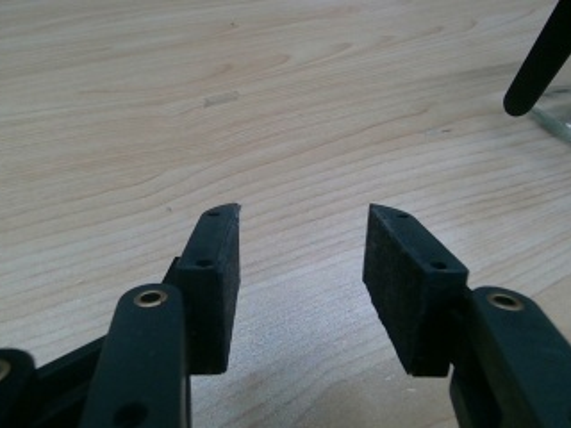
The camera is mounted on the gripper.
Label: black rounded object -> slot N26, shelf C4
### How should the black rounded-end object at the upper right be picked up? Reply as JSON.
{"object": "black rounded-end object", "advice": "Approach slowly, grip it gently but firmly, and avoid catching whatever is beside it."}

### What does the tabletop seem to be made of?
It seems to be made of wood or a wood-look laminate.

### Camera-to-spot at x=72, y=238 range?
16.0 cm

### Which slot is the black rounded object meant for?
It should go in slot N26.

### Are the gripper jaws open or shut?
The gripper jaws are open.

